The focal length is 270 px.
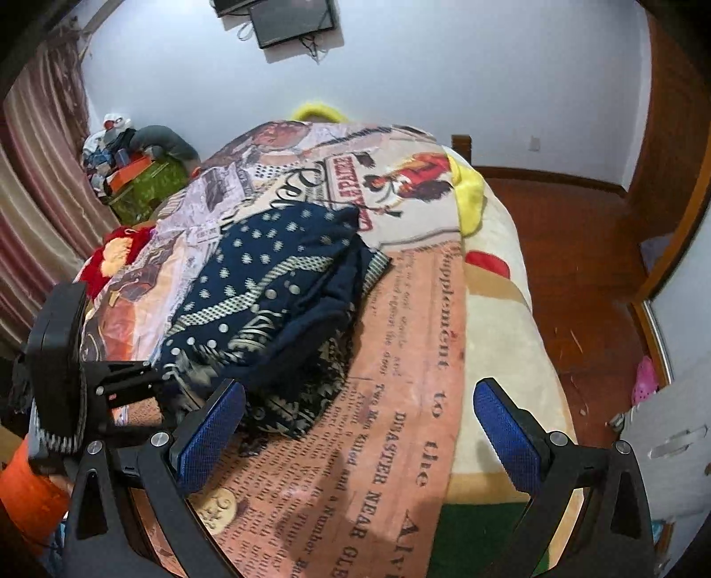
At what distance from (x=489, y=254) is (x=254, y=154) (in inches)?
25.36

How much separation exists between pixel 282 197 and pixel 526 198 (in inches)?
55.17

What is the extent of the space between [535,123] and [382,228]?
150.3 cm

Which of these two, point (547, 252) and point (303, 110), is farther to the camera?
point (303, 110)

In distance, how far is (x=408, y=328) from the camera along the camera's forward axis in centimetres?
25.2

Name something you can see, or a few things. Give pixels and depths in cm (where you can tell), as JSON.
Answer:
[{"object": "yellow blanket", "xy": [471, 196], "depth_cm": 42.2}, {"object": "bedspread", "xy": [400, 399], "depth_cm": 21.0}, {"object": "garment", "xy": [276, 289], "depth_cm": 21.9}, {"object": "wooden floor", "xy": [568, 266], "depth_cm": 93.5}, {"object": "screen", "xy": [294, 20]}]

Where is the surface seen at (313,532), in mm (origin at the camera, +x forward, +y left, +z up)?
(124, 28, -146)

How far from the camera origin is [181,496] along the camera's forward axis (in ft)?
0.139

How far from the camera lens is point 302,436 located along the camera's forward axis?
20.0cm

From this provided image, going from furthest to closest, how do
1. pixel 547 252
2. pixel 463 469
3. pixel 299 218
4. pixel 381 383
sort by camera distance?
pixel 547 252, pixel 299 218, pixel 381 383, pixel 463 469

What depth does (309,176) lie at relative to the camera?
482 millimetres

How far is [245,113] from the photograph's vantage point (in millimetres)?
1213

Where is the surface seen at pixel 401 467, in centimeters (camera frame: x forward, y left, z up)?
(16.5, -3.1, -11.8)

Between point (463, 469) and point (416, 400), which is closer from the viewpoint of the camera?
point (463, 469)

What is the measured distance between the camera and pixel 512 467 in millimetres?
67

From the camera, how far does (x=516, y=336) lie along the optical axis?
241mm

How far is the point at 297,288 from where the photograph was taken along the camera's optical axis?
0.222 meters

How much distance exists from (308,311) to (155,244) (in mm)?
605
